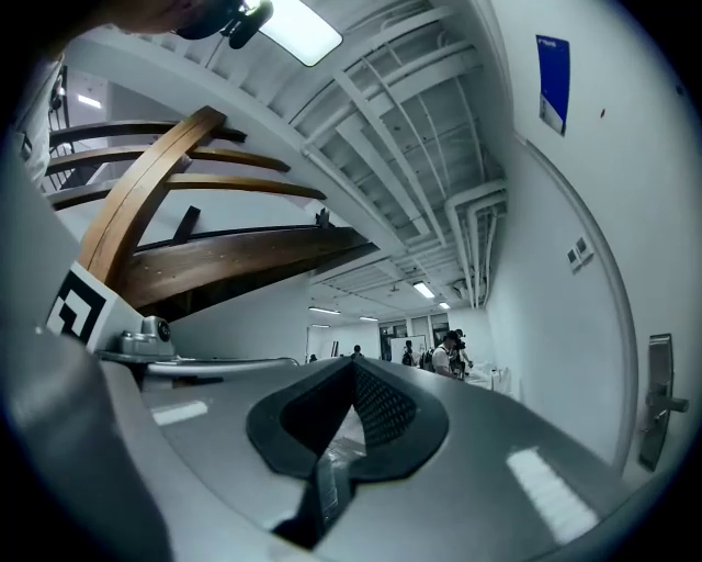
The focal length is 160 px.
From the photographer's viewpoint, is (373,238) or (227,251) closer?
(227,251)

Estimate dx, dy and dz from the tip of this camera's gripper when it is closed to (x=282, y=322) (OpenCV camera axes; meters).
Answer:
(-0.888, 0.484, 1.765)

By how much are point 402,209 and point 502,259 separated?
1295 mm

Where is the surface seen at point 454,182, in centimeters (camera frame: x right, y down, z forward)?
(84.3, -81.6, 117.5)

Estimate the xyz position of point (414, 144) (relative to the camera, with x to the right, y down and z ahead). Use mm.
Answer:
(409, -944, 942)

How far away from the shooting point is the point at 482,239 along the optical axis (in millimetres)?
1599

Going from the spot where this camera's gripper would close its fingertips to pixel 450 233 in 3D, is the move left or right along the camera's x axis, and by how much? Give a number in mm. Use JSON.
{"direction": "right", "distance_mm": 1136}

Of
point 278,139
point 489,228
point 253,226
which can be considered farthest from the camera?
point 253,226

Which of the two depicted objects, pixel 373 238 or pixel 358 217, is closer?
pixel 358 217

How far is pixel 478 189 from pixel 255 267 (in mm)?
1462

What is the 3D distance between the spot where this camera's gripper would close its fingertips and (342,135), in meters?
1.021

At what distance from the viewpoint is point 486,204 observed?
40.41 inches

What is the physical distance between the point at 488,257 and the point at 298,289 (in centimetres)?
249.5

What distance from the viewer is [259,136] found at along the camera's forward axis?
2.200ft

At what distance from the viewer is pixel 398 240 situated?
1.686 m

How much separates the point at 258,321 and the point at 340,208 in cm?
144.3

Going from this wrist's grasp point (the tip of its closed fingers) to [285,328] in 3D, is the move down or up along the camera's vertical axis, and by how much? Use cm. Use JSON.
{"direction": "down", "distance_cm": 57.0}

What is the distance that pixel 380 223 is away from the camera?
1.429 metres

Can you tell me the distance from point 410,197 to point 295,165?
2.923 ft

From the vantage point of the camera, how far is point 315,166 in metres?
0.901

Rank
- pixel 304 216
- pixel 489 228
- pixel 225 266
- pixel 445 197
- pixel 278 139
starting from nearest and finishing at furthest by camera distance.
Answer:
pixel 225 266, pixel 278 139, pixel 445 197, pixel 489 228, pixel 304 216

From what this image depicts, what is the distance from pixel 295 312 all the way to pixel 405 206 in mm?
1778

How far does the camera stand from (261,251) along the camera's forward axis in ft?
2.357

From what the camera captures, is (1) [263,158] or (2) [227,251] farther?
(1) [263,158]

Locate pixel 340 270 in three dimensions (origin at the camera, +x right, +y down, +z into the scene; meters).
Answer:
(-0.218, -0.105, 2.308)

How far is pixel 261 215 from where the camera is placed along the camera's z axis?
1.963m

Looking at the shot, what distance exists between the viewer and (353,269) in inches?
89.77
